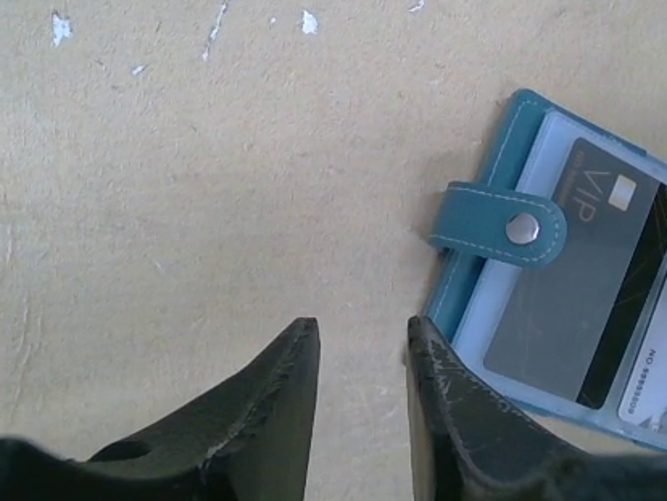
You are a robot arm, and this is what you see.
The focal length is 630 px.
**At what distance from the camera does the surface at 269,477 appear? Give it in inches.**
3.4 inches

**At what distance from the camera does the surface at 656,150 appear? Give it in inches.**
8.9 inches

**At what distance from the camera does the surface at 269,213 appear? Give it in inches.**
7.9 inches

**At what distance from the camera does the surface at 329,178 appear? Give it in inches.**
8.0 inches

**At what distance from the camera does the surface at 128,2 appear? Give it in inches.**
7.3 inches

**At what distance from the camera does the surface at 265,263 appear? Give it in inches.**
7.9 inches

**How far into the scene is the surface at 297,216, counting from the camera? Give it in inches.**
7.9 inches

